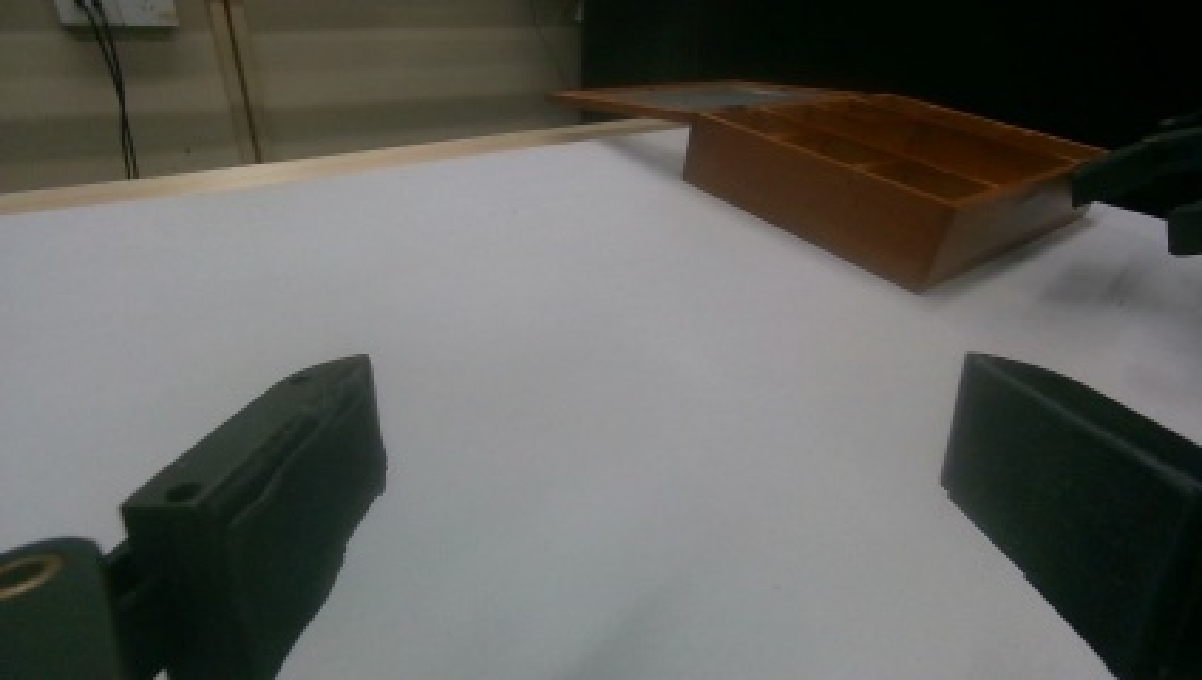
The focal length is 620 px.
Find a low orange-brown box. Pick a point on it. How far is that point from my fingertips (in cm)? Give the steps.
Where the fingertips would meet: pixel (653, 381), depth ≈ 11.4 cm
Low orange-brown box: pixel (863, 199), depth ≈ 34.9 cm
Forward = object depth - fingertip depth = 34.9 - 11.4 = 23.5 cm
Right of the fingertips ≈ 13.9 cm
Down from the fingertips ≈ -8.8 cm
Distance = sqrt(forward^2 + right^2 + down^2) = sqrt(23.5^2 + 13.9^2 + (-8.8)^2) = 28.7 cm
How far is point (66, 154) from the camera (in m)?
1.14
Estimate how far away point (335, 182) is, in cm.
39.3
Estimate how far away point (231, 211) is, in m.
0.34
